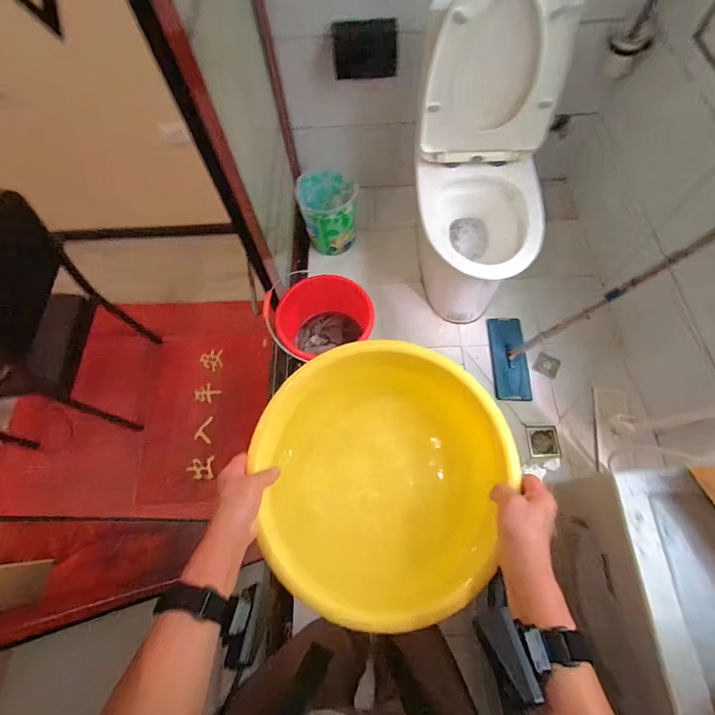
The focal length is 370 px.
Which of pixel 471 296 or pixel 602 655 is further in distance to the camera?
pixel 471 296

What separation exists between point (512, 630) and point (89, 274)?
1639mm

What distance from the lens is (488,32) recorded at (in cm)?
95.2

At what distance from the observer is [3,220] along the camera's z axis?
3.136 ft

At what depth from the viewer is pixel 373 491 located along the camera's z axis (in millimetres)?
563

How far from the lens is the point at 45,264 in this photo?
1.16 metres

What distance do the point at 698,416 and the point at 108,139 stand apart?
7.292 feet

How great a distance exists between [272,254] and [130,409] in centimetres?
99.7

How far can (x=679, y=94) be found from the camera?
1116 millimetres

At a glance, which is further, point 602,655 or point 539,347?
point 539,347

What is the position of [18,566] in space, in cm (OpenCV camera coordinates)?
(-27.0, 16.7, 29.4)

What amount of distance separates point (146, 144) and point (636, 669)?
199.7 centimetres

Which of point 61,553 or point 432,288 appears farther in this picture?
point 432,288

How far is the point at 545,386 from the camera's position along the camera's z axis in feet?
4.36

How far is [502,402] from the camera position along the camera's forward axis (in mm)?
1323

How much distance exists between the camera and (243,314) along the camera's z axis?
5.841 feet

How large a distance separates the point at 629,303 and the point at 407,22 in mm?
1157

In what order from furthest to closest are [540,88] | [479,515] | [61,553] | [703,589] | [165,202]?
[165,202], [540,88], [479,515], [703,589], [61,553]

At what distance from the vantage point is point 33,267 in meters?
1.12

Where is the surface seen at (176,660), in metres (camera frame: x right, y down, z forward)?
(-0.155, 0.259, 0.316)

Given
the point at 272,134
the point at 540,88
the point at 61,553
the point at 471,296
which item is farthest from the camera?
the point at 471,296

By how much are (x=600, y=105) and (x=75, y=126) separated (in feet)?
6.32

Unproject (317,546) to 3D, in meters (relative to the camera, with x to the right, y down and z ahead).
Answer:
(-0.058, 0.270, 0.529)
